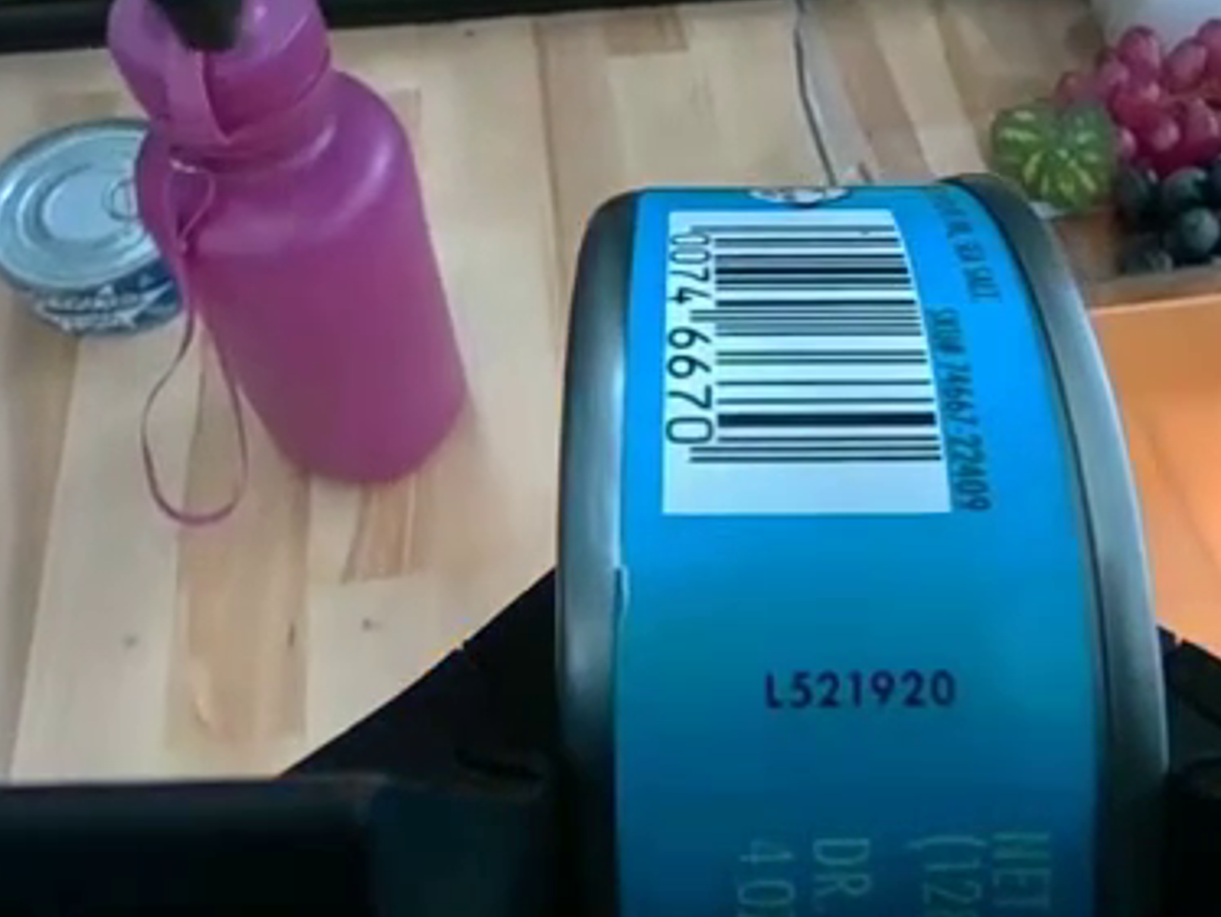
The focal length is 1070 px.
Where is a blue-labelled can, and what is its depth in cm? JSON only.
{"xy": [860, 657], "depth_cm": 5.8}
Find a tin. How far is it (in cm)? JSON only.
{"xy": [63, 243], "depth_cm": 38.8}
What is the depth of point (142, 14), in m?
0.236
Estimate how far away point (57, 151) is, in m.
0.410
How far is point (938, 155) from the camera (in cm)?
47.6
